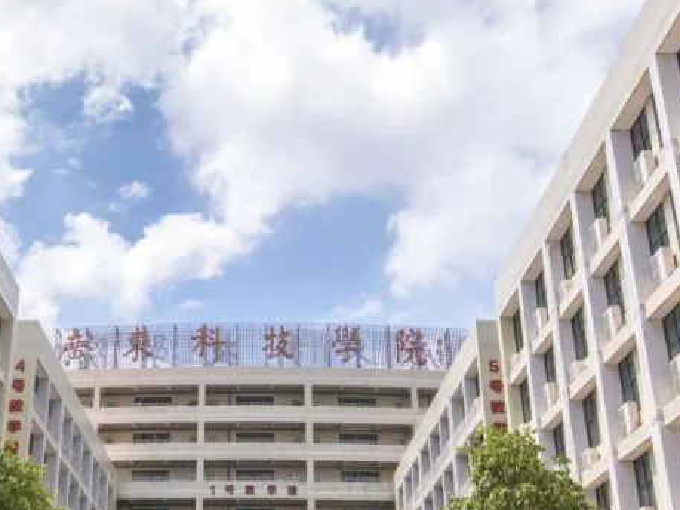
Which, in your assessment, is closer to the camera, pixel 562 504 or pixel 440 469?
pixel 562 504

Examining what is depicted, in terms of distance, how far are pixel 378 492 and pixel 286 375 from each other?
10.9 metres

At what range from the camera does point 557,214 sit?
116 ft

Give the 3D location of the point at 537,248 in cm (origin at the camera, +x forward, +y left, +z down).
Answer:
(3754, -728, -22)

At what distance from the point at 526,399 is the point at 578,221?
9.76m

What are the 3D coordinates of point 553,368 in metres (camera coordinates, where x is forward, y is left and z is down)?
(37.62, -7.94, 4.28)

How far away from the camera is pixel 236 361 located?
74.1 m

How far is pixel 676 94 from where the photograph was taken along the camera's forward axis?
2725cm

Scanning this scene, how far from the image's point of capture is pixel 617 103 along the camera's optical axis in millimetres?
30196

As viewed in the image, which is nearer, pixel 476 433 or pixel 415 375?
pixel 476 433

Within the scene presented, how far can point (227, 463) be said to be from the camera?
69.8 meters

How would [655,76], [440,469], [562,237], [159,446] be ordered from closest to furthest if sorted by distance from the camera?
1. [655,76]
2. [562,237]
3. [440,469]
4. [159,446]

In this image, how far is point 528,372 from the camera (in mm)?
38910

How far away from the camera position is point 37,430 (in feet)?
146

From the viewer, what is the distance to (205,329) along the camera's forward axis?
74604 millimetres

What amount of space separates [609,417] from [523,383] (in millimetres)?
9907

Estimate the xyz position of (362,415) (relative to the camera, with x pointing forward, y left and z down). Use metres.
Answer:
(70.14, -1.51, 11.45)

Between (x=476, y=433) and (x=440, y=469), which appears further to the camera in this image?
(x=440, y=469)

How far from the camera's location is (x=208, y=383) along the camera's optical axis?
71824 mm

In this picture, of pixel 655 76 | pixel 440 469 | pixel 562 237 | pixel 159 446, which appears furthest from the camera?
pixel 159 446

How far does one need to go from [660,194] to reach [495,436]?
9.48 m

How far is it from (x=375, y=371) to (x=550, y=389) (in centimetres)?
3654

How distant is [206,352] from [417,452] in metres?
20.8
